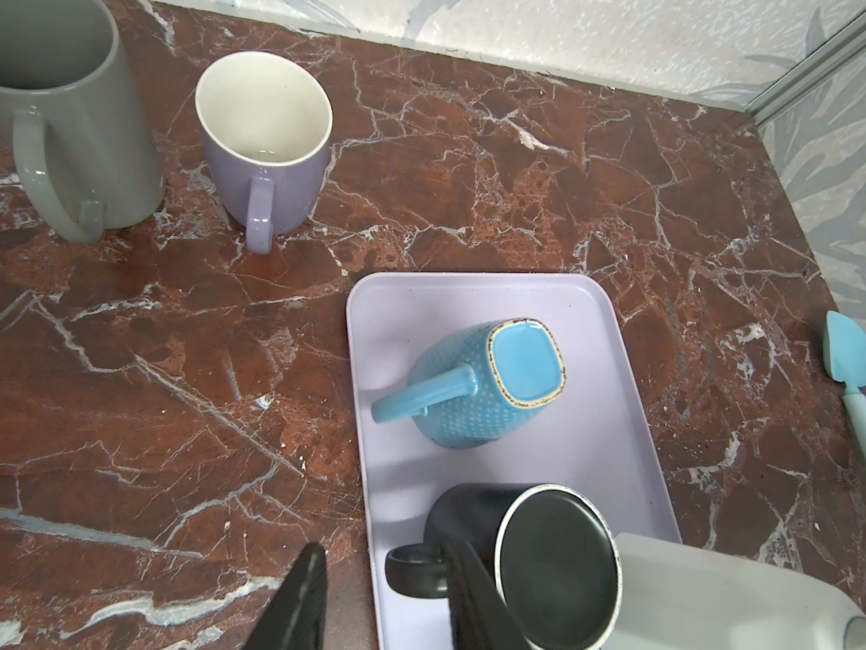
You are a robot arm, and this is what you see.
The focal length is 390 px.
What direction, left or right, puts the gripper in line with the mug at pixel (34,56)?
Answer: Left
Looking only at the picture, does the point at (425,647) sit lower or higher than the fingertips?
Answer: Lower
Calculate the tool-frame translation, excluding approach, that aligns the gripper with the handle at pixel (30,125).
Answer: 177 mm left, 92 mm up
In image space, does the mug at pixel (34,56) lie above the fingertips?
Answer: Yes
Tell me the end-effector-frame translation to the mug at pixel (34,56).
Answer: 212 mm left, 129 mm up, 227 mm forward
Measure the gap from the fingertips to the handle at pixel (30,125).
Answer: 256 mm
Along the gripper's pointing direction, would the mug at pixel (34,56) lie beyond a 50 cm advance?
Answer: No
